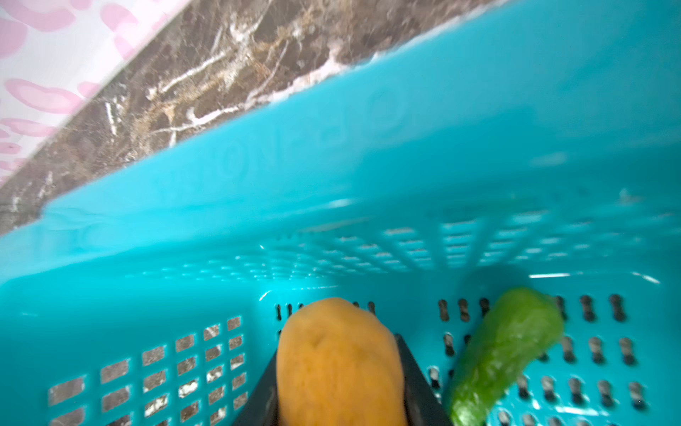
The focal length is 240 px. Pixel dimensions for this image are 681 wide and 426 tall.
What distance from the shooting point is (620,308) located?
3.64 inches

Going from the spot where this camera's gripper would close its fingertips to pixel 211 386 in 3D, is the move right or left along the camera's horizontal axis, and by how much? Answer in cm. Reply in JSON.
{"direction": "left", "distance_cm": 3.5}

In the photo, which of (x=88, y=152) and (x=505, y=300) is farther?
(x=88, y=152)

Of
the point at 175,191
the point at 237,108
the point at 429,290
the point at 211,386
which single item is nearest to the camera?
the point at 175,191

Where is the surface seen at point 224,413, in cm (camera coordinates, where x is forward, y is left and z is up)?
(7.9, 3.8, -6.3)

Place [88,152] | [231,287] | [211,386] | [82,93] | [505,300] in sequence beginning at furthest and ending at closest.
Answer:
1. [82,93]
2. [88,152]
3. [231,287]
4. [505,300]
5. [211,386]

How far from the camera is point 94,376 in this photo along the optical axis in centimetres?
9.5

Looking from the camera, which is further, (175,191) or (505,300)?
(505,300)

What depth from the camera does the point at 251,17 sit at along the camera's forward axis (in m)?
0.177

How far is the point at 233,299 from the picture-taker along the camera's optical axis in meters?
0.144

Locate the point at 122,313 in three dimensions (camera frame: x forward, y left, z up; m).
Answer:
(0.102, 0.092, -0.040)

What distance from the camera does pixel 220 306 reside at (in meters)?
0.139

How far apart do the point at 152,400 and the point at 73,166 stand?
1.030 feet

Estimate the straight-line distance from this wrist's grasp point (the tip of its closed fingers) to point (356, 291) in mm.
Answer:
42

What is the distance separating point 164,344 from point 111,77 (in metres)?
0.289

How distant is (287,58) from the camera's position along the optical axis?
0.532ft

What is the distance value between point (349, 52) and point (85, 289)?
0.537 ft

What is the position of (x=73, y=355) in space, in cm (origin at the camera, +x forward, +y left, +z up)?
(9.1, 10.2, -5.1)

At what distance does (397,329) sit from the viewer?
125mm

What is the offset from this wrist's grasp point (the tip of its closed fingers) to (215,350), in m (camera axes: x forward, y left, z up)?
(0.047, 0.072, -0.025)

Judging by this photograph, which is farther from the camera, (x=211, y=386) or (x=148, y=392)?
(x=148, y=392)

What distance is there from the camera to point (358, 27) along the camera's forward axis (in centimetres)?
14.2

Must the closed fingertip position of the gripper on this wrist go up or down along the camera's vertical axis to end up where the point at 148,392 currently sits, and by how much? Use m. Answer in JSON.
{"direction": "down", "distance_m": 0.025}

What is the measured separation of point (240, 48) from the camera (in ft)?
0.590

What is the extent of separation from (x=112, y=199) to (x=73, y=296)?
0.071 meters

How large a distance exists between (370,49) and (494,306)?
0.456 ft
